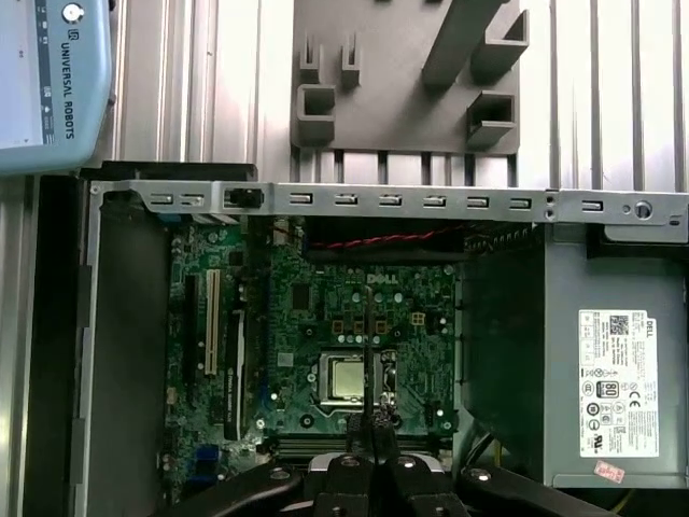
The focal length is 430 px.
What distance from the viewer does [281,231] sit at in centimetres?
34.3

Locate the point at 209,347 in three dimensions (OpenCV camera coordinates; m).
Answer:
(-0.109, 0.067, 0.346)

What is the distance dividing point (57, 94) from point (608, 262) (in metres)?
0.416

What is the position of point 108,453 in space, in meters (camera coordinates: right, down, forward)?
(-0.132, 0.106, 0.237)

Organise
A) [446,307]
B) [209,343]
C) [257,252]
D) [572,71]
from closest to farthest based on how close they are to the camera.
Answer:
1. [257,252]
2. [209,343]
3. [446,307]
4. [572,71]

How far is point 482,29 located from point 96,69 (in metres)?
0.301

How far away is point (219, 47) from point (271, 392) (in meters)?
0.312

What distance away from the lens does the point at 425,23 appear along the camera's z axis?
385mm

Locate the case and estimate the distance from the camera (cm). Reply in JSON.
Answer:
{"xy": [431, 200], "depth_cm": 21.2}

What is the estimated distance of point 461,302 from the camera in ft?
1.238

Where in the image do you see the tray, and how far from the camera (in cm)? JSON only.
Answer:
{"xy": [410, 74], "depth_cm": 38.3}

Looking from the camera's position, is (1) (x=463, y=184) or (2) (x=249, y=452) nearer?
(2) (x=249, y=452)

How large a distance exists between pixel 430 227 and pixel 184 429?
0.896ft

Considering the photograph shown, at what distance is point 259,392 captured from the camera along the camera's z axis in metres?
0.334

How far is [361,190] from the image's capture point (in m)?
0.211

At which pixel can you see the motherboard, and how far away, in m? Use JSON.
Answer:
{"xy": [323, 291], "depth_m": 0.366}

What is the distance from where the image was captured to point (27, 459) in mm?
201

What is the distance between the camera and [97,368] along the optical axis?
21.8 centimetres

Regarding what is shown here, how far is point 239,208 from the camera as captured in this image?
0.211 meters

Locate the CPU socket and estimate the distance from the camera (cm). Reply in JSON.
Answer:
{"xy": [345, 378], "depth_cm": 35.7}

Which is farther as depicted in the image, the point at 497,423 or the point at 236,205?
the point at 497,423
